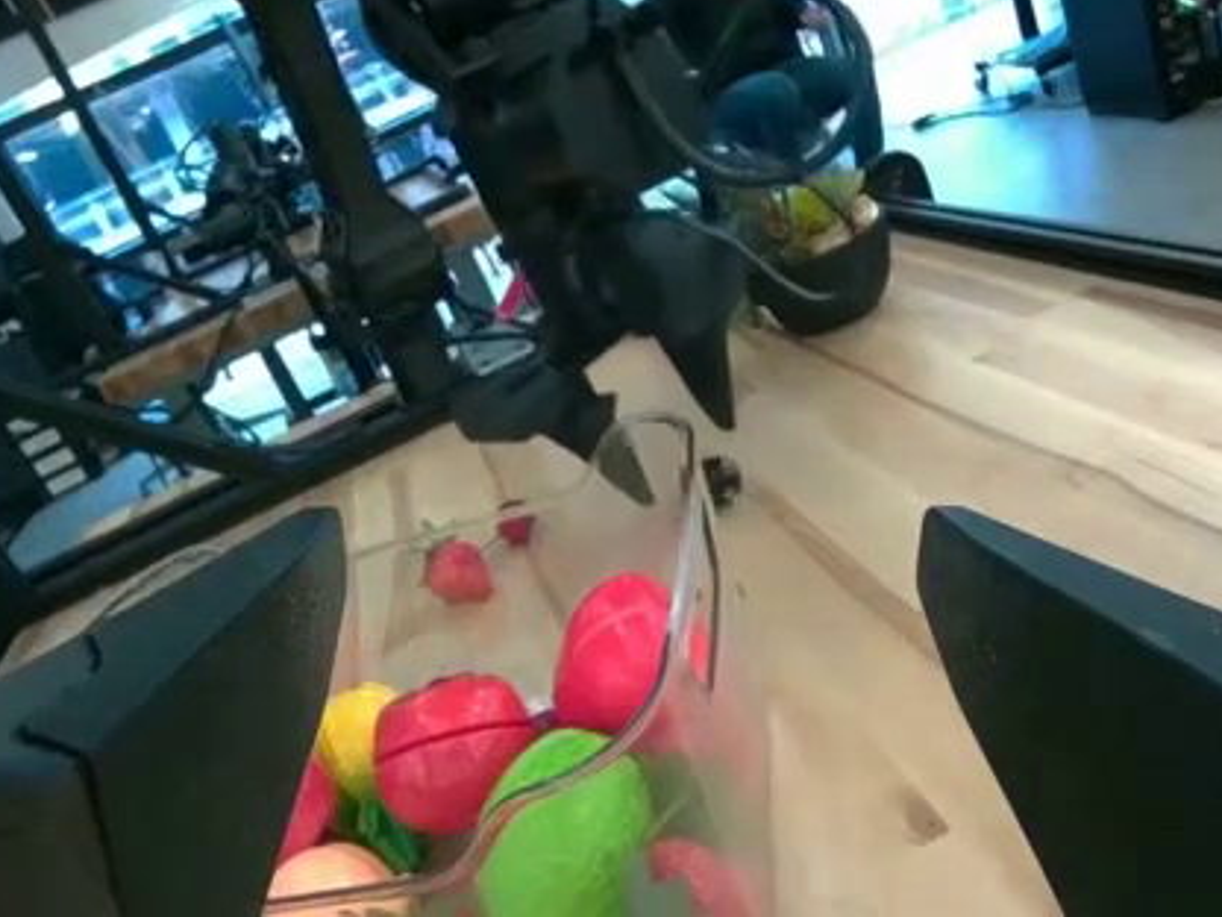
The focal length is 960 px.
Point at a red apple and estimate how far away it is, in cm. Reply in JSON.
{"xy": [459, 727], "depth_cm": 31.1}
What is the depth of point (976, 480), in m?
0.407
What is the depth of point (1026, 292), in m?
0.541
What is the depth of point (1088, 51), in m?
3.326
